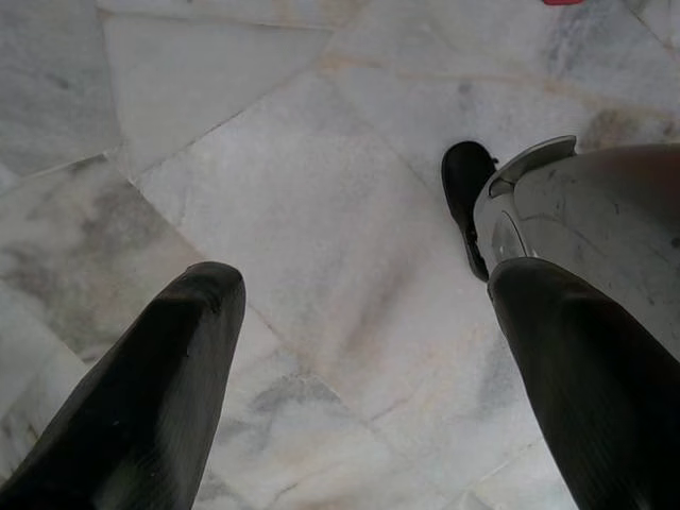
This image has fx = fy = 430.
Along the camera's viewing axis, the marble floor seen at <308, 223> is 618 millimetres out.
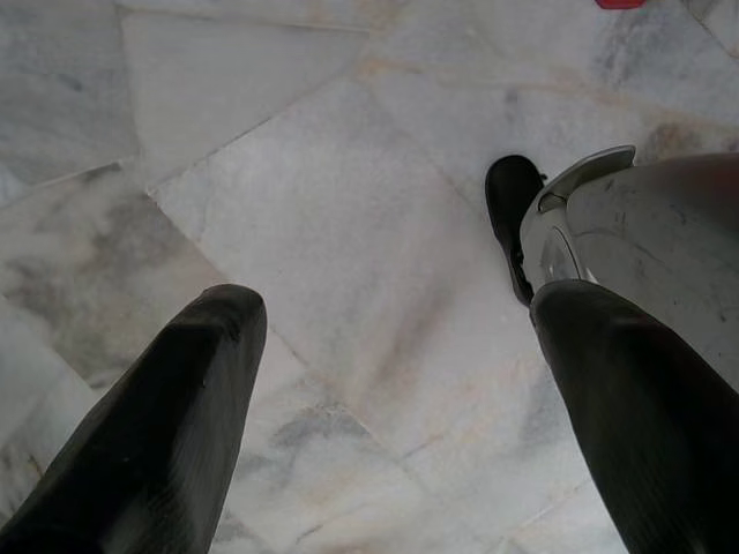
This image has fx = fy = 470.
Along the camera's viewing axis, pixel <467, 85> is 560 millimetres out.
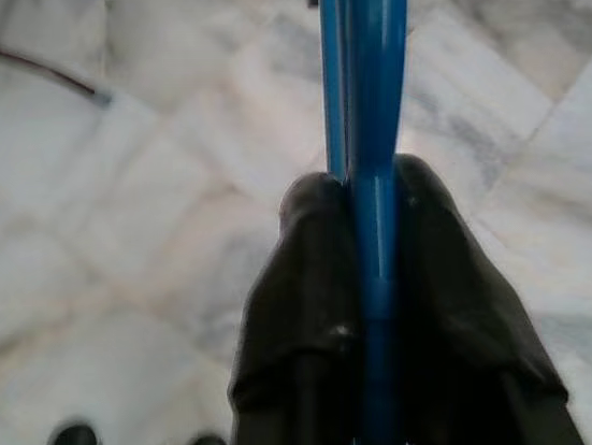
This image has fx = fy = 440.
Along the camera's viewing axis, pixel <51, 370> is 645 millimetres out.
